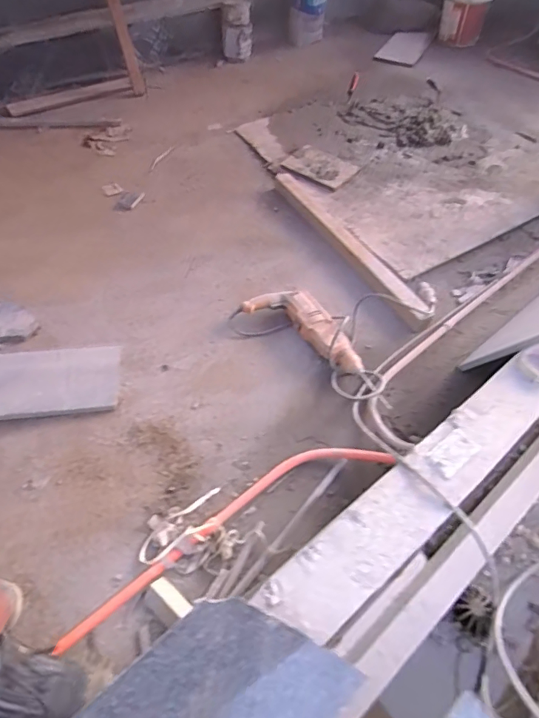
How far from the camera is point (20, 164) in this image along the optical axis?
1764 millimetres

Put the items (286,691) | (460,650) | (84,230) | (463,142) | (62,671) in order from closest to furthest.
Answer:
1. (286,691)
2. (62,671)
3. (460,650)
4. (84,230)
5. (463,142)

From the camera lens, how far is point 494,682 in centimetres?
91.4

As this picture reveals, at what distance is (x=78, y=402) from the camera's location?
115.4cm

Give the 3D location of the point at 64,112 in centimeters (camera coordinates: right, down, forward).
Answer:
(-96.4, -116.5, 194.8)

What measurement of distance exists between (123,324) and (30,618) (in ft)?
2.39

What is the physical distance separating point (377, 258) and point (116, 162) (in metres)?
1.19

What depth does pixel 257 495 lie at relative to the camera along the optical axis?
1.11 metres

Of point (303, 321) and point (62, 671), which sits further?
point (303, 321)

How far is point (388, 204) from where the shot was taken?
66.59 inches

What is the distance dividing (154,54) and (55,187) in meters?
1.03

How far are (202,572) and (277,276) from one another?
0.92 m

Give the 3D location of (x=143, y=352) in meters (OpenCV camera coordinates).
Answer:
(-0.364, -0.032, 1.301)

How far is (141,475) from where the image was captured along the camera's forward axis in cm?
110.6

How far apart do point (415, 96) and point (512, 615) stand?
7.336 ft

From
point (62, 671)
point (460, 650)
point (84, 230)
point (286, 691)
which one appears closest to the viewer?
point (286, 691)

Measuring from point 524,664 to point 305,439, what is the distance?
580 millimetres

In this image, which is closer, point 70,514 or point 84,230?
point 70,514

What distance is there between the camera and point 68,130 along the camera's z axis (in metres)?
1.86

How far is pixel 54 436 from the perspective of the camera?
1139 millimetres

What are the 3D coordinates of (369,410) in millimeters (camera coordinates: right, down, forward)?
(257, 121, 1198)

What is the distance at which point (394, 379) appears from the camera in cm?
129.1

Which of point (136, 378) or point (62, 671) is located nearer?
point (62, 671)
